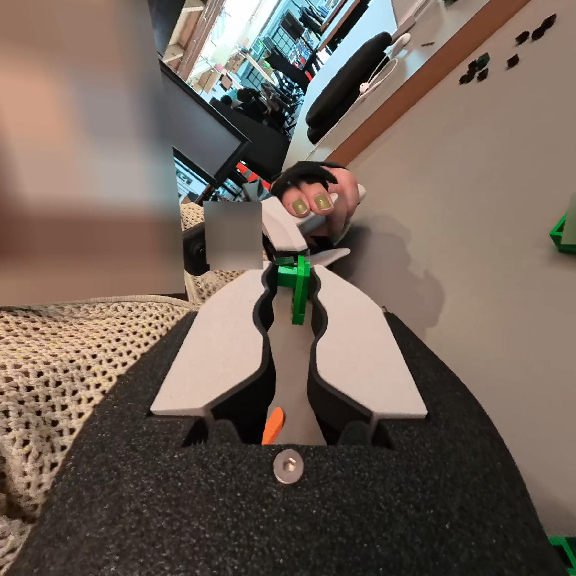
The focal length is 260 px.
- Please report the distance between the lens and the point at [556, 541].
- around 8.0 cm
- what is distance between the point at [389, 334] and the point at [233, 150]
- around 72.7 cm
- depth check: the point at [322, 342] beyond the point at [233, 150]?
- no
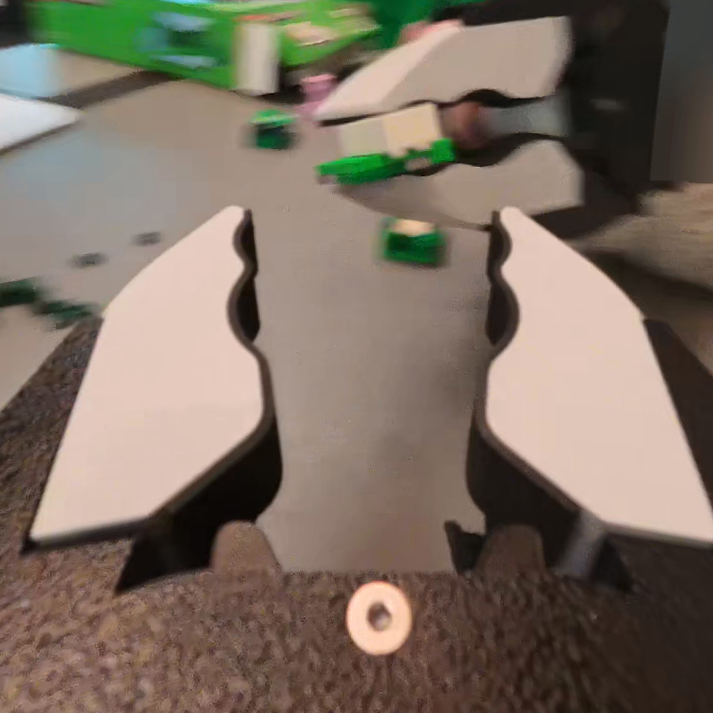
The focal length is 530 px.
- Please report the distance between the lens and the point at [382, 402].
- around 22.7 cm
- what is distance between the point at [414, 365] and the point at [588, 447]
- around 17.1 cm
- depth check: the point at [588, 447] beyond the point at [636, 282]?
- no
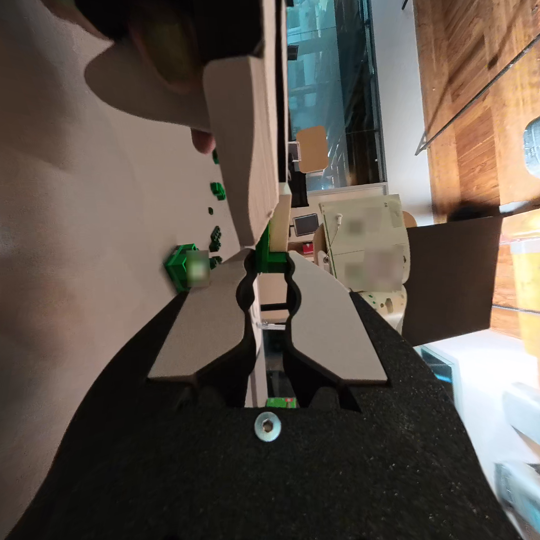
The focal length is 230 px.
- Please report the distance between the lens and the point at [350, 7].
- around 389.3 cm
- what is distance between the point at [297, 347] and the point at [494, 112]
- around 383.5 cm
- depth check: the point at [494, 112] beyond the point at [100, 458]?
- yes
